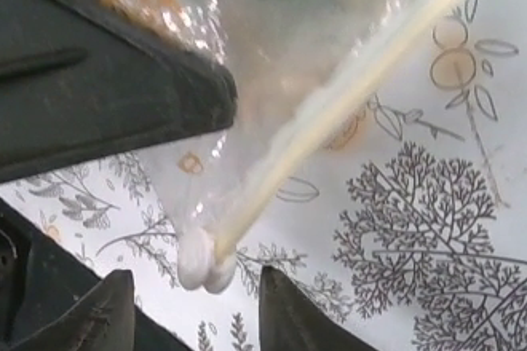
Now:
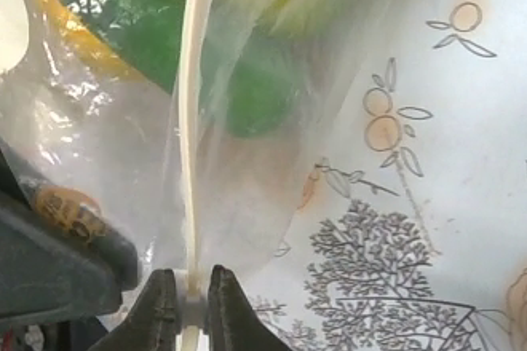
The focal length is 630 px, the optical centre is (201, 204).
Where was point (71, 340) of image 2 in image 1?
[26, 282]
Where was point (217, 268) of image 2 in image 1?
moved
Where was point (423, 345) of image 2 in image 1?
[475, 304]
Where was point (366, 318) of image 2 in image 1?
[407, 273]
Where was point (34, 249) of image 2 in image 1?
moved
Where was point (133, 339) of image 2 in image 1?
on the gripper
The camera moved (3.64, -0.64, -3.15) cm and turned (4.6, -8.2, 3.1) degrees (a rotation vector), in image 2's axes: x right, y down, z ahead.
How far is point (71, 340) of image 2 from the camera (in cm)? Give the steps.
In image 1: (26, 282)
Lens distortion: small
Corrected for the turn = (26, 282) rotated by (-4.6, 8.2, -3.1) degrees = (124, 338)
Shift in x = 124 − 71 = 53 px
Pixels from centre = 124 − 201 = -77 px
Depth = (focal length × move right − pixels from centre × move ahead) / shift = (630 × 3.64 − (-77) × (-3.15)) / 53 = (2293.2 − 242.55) / 53 = 2050.65 / 53 = 38.7 cm
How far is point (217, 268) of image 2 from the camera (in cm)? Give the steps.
In image 1: it moved, so can't triangulate
Estimated depth ≈ 14.8 cm
